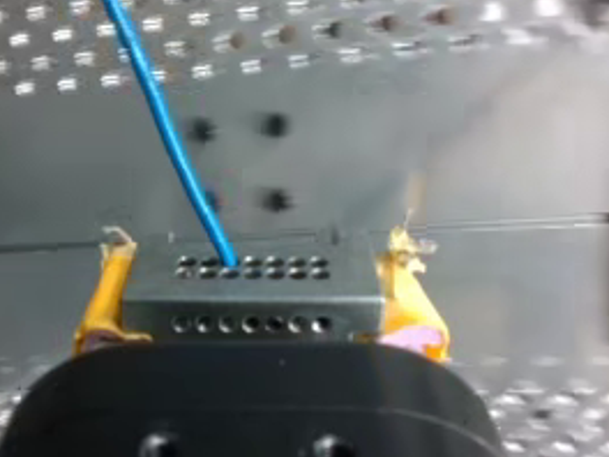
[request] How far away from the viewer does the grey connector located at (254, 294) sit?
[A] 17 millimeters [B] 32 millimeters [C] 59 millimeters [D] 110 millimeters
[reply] [D] 110 millimeters
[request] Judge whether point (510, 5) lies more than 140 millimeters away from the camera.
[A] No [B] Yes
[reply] [B] Yes
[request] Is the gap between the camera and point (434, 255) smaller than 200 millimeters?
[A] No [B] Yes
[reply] [A] No
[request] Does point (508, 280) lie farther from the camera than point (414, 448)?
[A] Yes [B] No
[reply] [A] Yes
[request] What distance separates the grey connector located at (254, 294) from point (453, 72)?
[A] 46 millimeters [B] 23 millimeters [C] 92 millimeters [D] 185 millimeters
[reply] [D] 185 millimeters
